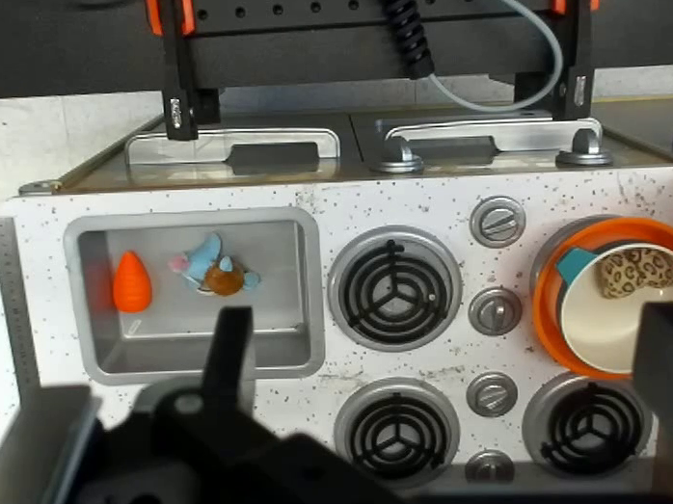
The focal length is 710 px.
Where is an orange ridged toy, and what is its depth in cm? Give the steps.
Position in the image: (129, 283)
Edges: (132, 251), (132, 313)
Size in the image = 313 - 251 = 62 px
Actual size: about 7.4 cm
Depth = focal length * actual size / size in the image = 710 * 7.4 / 62 = 84.7 cm
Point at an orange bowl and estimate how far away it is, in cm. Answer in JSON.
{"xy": [546, 316], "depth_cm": 66.5}
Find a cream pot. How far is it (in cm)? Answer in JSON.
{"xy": [604, 334], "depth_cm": 67.5}
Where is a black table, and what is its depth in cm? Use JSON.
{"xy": [48, 26], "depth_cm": 54.1}
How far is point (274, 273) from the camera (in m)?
0.812
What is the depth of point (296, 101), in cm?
125.5
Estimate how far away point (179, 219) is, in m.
0.724
